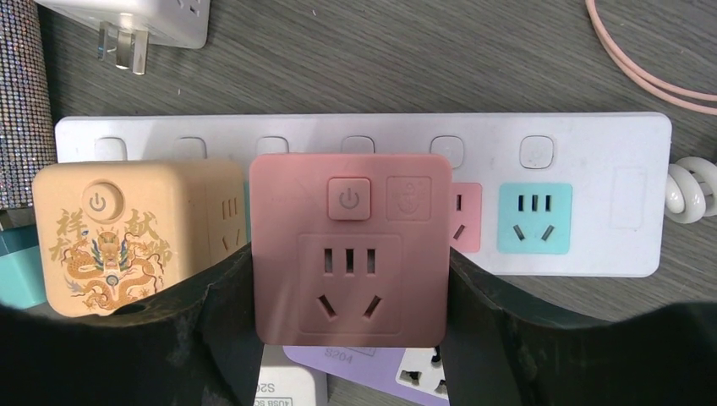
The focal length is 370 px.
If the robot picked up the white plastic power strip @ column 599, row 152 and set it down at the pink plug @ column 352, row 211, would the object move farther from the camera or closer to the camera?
closer
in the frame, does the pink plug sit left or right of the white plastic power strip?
left
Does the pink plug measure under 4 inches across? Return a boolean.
true
